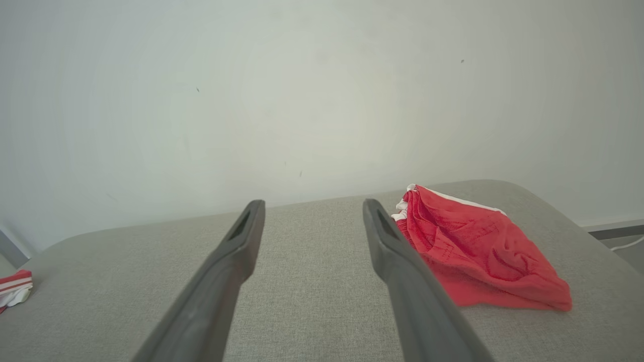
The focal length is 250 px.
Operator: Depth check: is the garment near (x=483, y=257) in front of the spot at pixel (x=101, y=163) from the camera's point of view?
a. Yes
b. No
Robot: a.
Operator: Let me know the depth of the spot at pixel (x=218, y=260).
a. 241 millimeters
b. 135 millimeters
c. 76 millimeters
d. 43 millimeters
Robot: c.
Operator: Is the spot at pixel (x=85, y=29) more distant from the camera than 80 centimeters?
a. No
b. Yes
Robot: a.
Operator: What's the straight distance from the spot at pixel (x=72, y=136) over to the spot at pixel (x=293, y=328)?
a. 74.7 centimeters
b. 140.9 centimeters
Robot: a.
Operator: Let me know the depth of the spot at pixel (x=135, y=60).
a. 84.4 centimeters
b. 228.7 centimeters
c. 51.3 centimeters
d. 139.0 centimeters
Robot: c.
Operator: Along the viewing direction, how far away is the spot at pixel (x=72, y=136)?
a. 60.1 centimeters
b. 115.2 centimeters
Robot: a.
